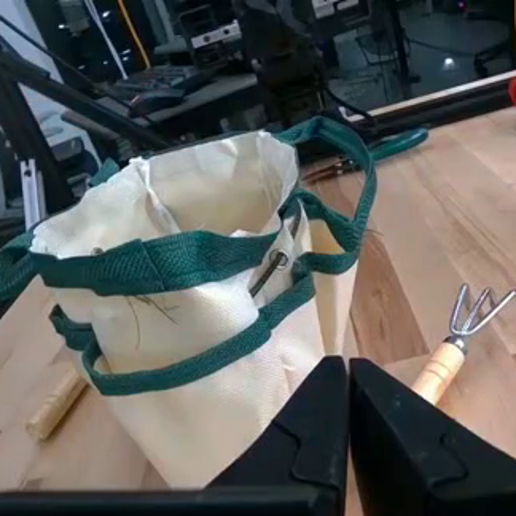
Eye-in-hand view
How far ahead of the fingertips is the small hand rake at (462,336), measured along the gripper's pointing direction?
Approximately 7.2 inches.

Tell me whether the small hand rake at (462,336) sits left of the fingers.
No.

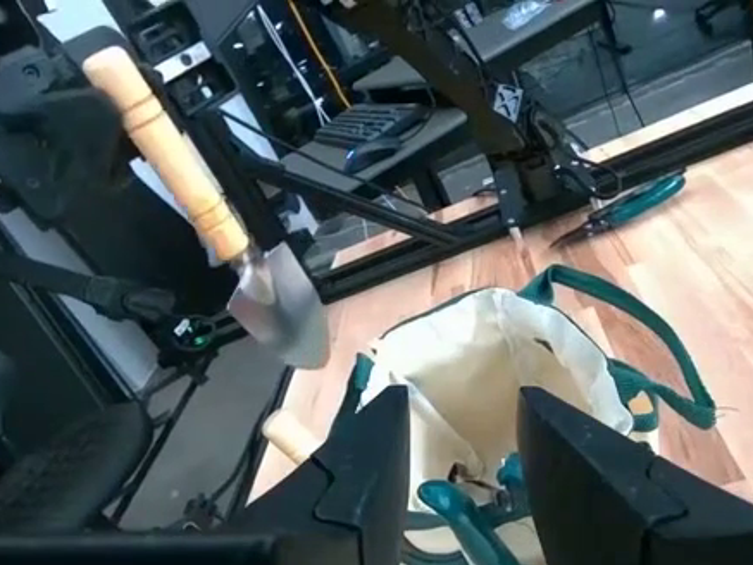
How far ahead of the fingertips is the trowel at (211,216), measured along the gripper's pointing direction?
Approximately 5.9 inches.

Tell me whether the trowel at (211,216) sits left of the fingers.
Yes.

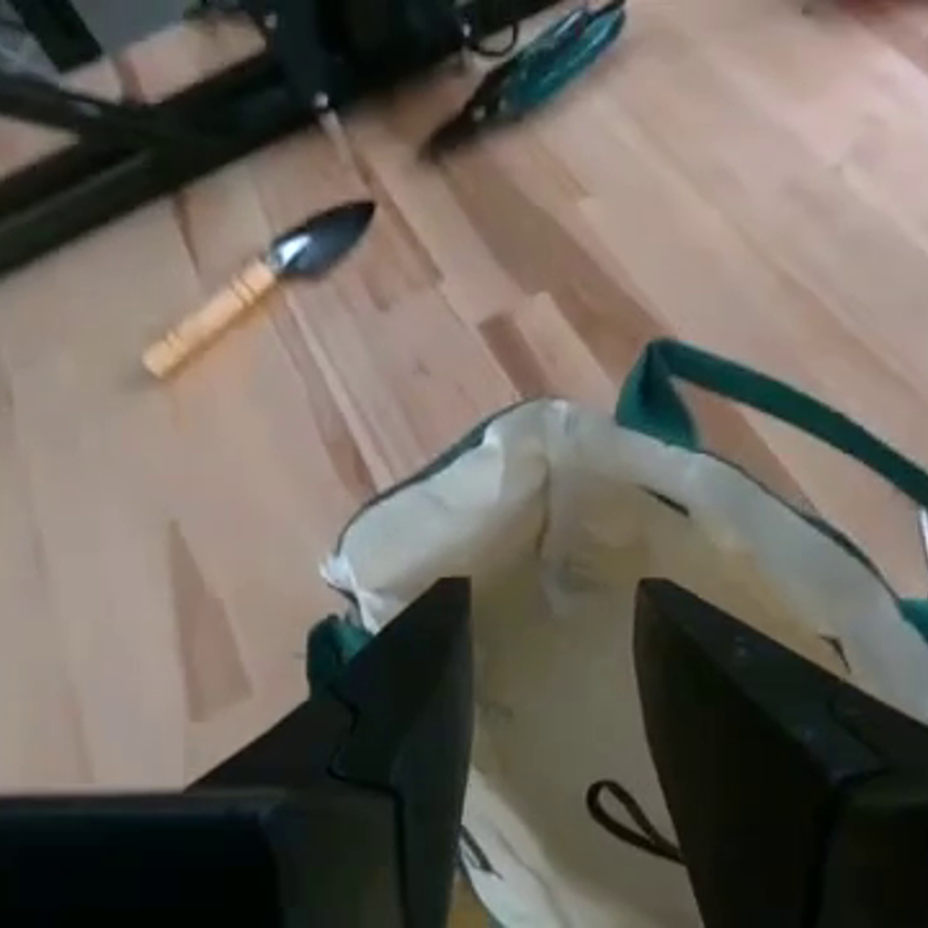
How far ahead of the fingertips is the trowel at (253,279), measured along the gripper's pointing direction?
Approximately 16.5 inches.

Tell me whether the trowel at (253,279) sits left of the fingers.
Yes.

